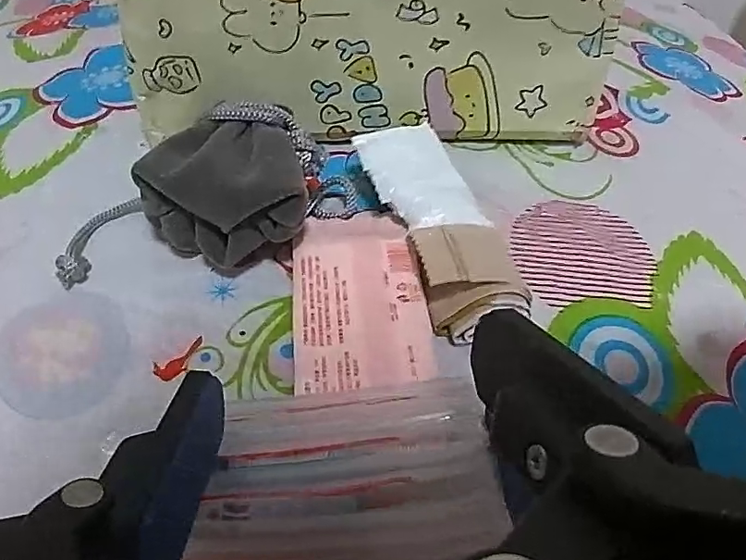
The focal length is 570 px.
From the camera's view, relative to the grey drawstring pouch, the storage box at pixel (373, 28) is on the right.
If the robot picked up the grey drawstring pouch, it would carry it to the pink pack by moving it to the right in the frame.
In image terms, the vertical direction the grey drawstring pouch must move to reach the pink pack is down.
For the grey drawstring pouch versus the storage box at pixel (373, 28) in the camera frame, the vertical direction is down.
